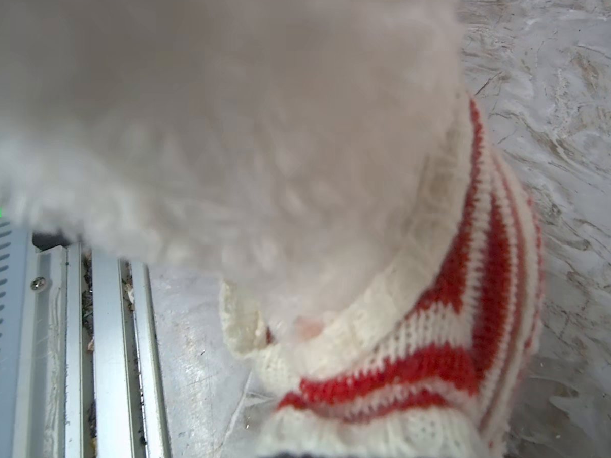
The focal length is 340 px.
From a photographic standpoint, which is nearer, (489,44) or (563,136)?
(563,136)

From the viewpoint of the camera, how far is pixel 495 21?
41.5 cm

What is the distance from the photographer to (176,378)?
0.266 meters

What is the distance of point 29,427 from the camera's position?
266 mm

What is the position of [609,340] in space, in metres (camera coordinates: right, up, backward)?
(0.224, -0.078, -0.225)

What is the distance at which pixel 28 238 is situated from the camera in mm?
340

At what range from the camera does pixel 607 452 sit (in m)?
0.199

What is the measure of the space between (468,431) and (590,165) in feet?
1.152

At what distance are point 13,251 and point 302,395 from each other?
35.2 centimetres

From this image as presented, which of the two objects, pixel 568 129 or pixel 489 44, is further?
pixel 489 44

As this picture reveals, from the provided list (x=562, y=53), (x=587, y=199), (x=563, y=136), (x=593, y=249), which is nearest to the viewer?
(x=593, y=249)

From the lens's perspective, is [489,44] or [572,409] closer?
[572,409]

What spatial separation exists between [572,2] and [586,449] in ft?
1.728

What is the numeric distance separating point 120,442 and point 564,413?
0.961 ft

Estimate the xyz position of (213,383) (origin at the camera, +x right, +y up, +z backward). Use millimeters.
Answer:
(-61, -100, -260)

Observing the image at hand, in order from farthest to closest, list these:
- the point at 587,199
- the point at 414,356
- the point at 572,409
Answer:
1. the point at 587,199
2. the point at 572,409
3. the point at 414,356

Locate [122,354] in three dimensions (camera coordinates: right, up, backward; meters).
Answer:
(-0.130, -0.084, -0.281)

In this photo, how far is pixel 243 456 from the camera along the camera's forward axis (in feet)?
0.774

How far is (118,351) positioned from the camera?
11.13 inches

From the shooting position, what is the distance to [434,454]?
0.062 m

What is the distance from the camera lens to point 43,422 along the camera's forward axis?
266 millimetres

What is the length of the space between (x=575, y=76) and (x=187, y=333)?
475mm

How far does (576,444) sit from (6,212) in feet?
1.607
